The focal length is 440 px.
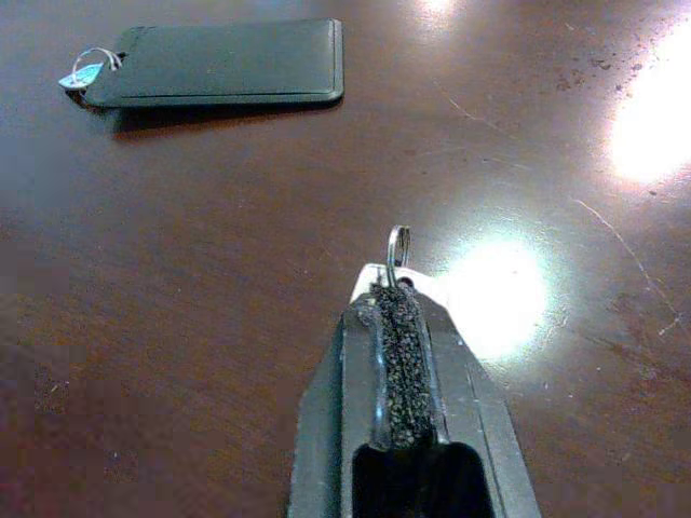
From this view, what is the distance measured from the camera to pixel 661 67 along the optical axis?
0.194 m

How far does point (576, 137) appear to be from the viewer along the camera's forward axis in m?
0.171

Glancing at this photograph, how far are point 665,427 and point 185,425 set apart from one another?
11.8 cm

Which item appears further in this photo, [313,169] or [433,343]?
[313,169]

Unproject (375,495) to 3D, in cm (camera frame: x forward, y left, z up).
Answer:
(6.4, -0.4, -3.6)

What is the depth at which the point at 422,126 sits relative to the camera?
7.14 inches

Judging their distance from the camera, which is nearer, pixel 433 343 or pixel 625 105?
pixel 433 343

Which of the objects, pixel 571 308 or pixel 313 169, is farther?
pixel 313 169

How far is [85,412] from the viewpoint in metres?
0.117

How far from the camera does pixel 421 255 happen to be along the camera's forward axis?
0.462 feet

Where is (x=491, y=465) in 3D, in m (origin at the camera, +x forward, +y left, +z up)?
(0.061, -0.021, -0.030)

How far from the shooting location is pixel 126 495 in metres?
0.103

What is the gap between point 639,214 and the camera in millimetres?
145

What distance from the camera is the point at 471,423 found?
6.7 cm

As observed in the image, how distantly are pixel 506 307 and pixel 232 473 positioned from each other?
0.086 m

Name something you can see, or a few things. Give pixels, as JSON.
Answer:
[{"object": "pale tag", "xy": [81, 72]}, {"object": "small silver key ring", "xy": [395, 245]}]

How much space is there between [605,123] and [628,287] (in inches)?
3.20

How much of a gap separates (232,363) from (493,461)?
0.080 m
